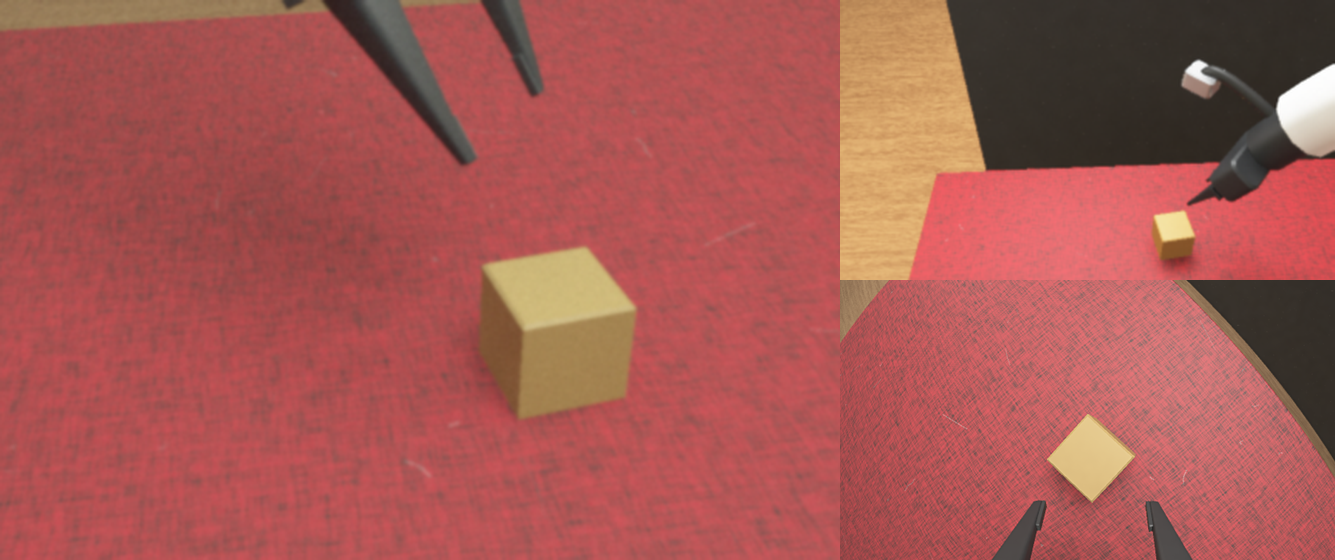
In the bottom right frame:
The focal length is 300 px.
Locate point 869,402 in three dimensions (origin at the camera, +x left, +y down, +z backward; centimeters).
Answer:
(30.2, -2.1, -33.2)

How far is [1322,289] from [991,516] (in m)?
0.67

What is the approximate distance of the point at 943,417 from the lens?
30.5 cm

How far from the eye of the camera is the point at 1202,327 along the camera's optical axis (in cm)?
26.3

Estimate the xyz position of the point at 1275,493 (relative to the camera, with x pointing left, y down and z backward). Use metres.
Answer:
(-0.179, 0.074, -0.239)

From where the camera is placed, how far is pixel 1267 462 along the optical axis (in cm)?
24.3

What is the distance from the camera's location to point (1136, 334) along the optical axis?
0.27 m

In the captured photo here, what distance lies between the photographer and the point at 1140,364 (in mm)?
271

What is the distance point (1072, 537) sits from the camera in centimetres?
27.1

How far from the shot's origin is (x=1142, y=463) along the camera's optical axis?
26.4 centimetres

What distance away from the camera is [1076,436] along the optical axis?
227 millimetres

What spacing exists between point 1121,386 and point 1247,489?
0.511 feet

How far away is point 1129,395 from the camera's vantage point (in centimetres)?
27.1

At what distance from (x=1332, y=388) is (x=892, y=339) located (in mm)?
915

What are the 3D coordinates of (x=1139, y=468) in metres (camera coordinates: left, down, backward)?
(-0.047, 0.045, -0.265)
